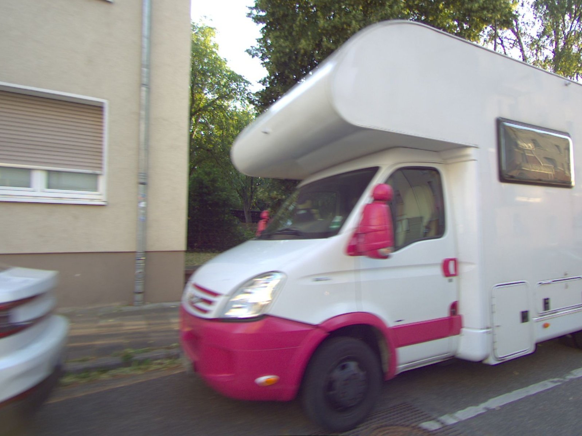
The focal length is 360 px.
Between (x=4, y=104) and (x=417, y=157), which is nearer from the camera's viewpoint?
(x=417, y=157)

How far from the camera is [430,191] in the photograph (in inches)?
124

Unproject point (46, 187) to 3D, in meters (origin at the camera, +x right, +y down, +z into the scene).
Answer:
(-3.75, -0.45, 5.75)

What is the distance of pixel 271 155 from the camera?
359cm

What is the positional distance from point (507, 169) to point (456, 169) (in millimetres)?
834

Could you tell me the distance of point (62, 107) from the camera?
5845 millimetres

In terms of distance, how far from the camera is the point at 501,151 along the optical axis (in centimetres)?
350

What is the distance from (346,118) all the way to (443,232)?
1.44m

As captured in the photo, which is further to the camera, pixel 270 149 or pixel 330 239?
pixel 270 149

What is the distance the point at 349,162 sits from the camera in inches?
127

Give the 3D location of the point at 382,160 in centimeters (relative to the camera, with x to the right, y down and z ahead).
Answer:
(78, -47, 301)

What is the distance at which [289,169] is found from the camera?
4.27 metres

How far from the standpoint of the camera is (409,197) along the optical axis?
3471 mm

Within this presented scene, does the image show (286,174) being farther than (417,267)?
Yes

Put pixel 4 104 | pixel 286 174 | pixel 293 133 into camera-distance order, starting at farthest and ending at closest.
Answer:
pixel 4 104, pixel 286 174, pixel 293 133

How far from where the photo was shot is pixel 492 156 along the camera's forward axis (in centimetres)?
341

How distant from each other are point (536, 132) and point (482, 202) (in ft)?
4.27

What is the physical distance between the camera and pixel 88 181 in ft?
19.2

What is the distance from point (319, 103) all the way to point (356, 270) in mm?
1207

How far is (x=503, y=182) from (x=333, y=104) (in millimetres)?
2008

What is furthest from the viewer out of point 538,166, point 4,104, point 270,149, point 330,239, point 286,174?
point 4,104

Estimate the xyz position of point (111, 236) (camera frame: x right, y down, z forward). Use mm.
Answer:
(-2851, 283, 5904)

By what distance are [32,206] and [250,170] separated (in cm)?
346
